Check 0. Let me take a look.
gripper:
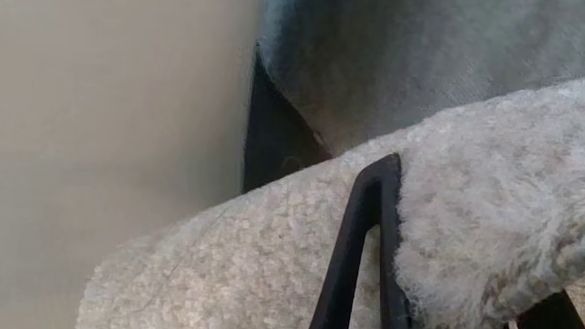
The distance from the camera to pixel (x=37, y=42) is 267 mm.
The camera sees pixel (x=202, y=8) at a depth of 295 mm.
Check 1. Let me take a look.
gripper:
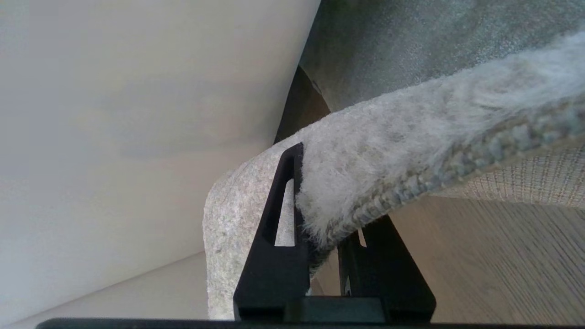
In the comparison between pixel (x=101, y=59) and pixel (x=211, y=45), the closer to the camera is pixel (x=101, y=59).
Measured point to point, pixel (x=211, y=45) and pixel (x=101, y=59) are 85 mm apart.
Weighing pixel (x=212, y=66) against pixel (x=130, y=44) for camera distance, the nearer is pixel (x=130, y=44).
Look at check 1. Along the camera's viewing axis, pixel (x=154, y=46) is 231 mm out.
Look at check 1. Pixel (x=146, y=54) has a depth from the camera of 233 mm.
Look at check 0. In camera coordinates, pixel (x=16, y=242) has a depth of 324 mm.
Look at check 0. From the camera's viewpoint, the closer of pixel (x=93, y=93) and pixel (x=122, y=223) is pixel (x=93, y=93).
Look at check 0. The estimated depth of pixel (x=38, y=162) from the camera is 303 mm.
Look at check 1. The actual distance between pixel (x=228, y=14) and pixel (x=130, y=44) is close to 80 mm.
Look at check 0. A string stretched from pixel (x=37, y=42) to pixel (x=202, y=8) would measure 73 mm.
